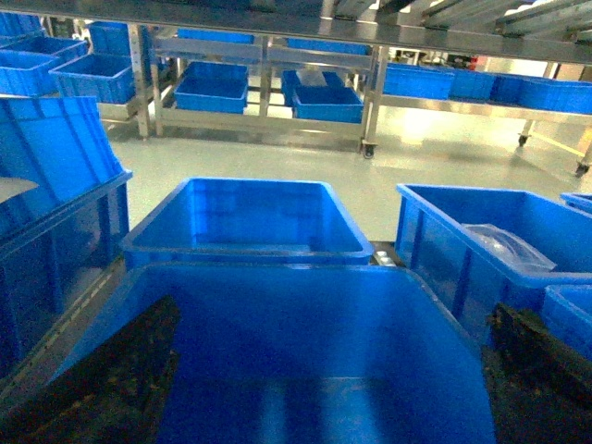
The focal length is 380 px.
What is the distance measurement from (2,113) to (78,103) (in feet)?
0.670

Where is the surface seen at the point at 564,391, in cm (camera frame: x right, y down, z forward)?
(4.9, 3.1, 7.0)

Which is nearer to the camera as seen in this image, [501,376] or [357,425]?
[501,376]

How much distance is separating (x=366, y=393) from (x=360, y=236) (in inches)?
8.34

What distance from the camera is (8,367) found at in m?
0.458

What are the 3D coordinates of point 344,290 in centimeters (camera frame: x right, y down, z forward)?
(4.8, 7.4, 45.0)

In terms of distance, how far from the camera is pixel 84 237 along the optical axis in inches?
25.53

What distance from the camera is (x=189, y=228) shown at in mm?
824

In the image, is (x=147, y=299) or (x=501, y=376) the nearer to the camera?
(x=501, y=376)

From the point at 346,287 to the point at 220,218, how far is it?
50.3cm

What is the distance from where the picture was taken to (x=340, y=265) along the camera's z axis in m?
0.451

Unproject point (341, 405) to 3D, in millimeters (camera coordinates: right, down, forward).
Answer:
(45, 214, 450)

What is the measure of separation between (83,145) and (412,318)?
2.080 ft

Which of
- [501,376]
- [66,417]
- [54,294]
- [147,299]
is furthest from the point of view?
[54,294]

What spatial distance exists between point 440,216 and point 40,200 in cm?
63.2

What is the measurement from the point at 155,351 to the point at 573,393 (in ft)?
0.279

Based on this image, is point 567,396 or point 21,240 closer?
point 567,396

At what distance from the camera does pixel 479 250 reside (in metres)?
0.541

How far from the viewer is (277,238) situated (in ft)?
2.978

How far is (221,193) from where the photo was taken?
85.9cm

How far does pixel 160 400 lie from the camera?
0.089m

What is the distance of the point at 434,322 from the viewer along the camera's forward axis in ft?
1.217

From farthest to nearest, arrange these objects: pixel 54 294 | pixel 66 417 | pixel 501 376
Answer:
pixel 54 294 > pixel 501 376 > pixel 66 417
